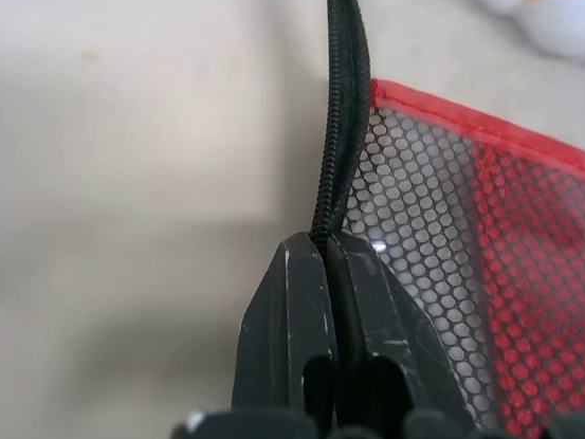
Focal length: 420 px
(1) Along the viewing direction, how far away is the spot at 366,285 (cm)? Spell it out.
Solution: Seven centimetres
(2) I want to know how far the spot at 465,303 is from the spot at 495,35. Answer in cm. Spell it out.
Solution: Fifteen centimetres
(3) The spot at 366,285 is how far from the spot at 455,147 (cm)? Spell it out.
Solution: Seven centimetres
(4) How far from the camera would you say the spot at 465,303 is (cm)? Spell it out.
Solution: Ten centimetres
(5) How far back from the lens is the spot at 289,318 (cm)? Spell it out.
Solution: Seven centimetres
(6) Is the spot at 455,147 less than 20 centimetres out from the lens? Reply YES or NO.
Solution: YES
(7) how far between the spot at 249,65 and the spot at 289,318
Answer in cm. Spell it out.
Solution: Eleven centimetres
